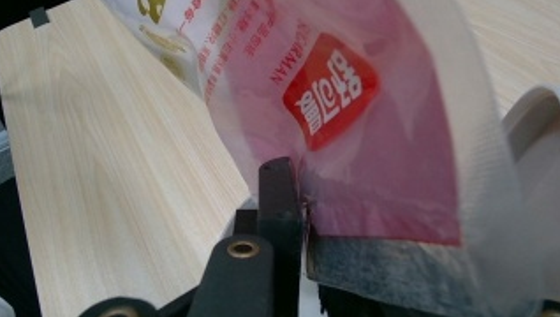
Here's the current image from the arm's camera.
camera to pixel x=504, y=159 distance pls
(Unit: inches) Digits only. 2.3
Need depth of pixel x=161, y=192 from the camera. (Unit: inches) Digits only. 11.6
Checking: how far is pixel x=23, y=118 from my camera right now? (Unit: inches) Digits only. 14.5
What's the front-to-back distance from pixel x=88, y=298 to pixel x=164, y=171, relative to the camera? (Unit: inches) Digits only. 2.2
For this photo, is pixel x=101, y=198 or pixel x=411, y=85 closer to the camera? pixel x=411, y=85
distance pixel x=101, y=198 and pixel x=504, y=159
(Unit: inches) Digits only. 11.8
